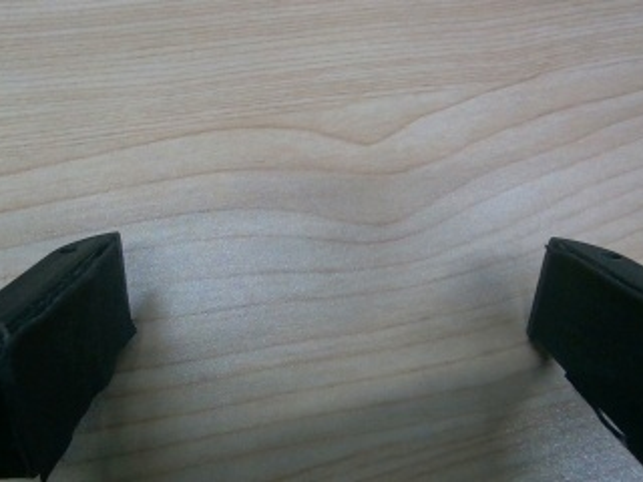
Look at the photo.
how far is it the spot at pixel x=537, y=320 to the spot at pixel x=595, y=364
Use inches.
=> 1 in
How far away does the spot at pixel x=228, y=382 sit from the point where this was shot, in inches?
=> 4 in
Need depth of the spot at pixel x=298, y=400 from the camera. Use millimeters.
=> 98 mm
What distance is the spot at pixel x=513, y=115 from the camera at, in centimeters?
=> 13 cm
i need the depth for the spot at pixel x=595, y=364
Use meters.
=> 0.07 m
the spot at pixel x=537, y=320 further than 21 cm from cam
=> no
